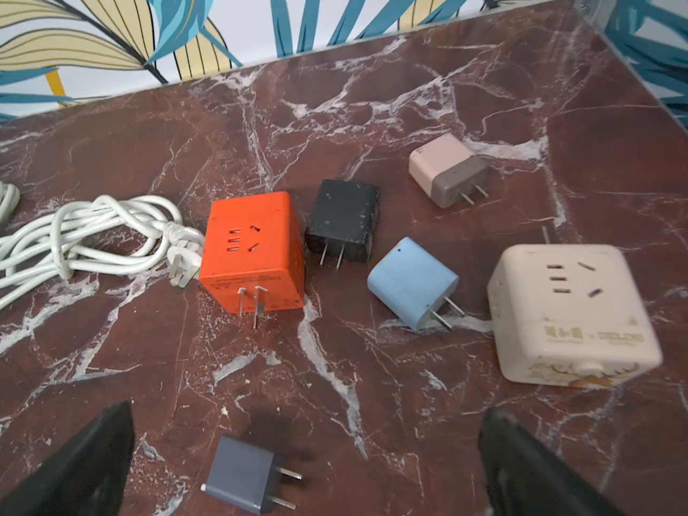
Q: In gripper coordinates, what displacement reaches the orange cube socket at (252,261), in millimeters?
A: Left: 31 mm, down: 35 mm and forward: 130 mm.
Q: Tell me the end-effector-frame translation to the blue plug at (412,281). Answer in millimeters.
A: Right: 72 mm, down: 49 mm and forward: 129 mm.
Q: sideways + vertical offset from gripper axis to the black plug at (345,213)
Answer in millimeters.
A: Right: 33 mm and down: 28 mm.
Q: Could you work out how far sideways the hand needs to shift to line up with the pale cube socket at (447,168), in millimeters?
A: Right: 112 mm.
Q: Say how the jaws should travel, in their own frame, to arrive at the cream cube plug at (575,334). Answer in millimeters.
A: Right: 130 mm, down: 33 mm and forward: 68 mm.
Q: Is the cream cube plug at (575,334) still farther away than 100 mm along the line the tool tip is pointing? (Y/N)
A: N.
